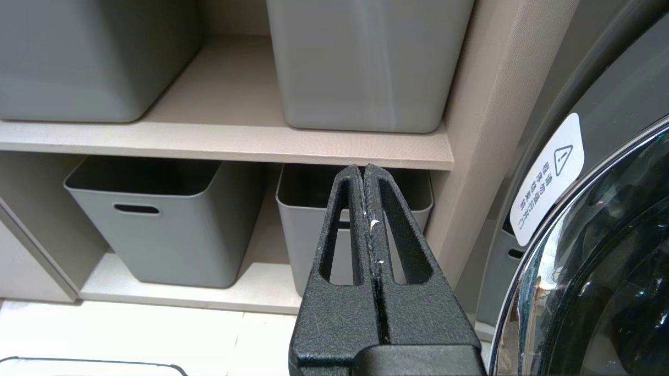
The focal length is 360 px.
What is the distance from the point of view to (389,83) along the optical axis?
1.516 ft

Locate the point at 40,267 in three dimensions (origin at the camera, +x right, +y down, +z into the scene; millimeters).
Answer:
(-572, 155, 683)

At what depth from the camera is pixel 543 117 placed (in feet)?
0.88

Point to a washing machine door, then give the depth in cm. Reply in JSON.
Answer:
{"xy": [601, 253], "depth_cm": 19.8}

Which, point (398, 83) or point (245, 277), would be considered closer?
point (398, 83)

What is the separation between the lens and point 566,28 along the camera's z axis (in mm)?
304

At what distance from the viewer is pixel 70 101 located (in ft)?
1.67

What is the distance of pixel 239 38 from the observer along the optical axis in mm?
786

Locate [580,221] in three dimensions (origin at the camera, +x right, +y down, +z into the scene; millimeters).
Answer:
(144, 20, 207)

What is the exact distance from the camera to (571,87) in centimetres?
23.6

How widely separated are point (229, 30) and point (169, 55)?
0.762ft

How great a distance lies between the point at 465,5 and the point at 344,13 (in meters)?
0.14

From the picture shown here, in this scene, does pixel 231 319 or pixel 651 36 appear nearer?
pixel 651 36

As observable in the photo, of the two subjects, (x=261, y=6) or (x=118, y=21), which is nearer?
(x=118, y=21)

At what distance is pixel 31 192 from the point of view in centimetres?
64.1

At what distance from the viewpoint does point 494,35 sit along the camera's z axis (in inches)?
14.07

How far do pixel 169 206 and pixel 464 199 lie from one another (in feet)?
1.54

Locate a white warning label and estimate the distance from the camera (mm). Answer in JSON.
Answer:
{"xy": [548, 179], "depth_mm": 236}

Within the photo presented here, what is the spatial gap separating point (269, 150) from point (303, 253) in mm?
230
